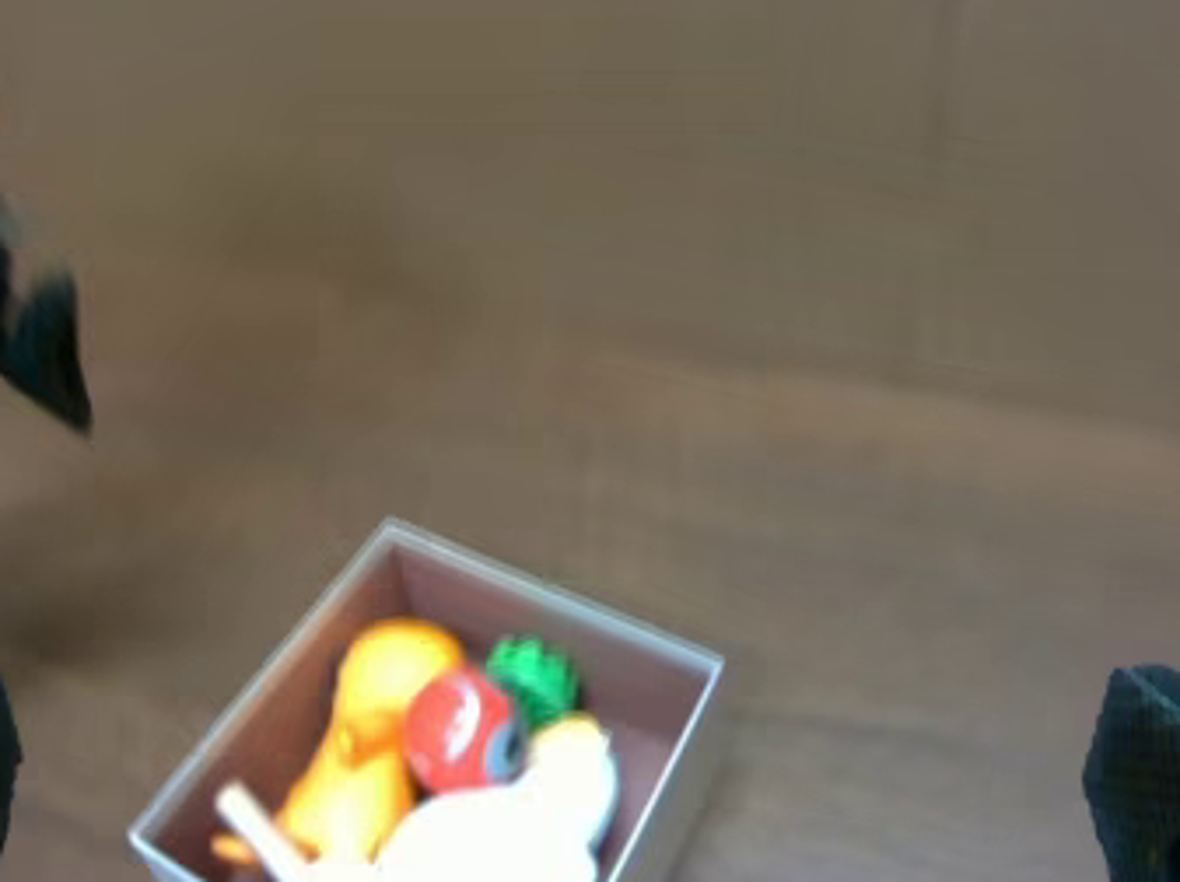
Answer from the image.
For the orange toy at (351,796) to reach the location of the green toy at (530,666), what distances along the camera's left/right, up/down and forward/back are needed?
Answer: Right 3.2 inches, then up 1.6 inches, then forward 2.3 inches.
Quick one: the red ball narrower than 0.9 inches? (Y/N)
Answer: N.
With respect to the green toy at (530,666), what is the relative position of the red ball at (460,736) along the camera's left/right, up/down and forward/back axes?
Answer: Left 1.2 inches, then down 0.5 inches, then back 2.4 inches.
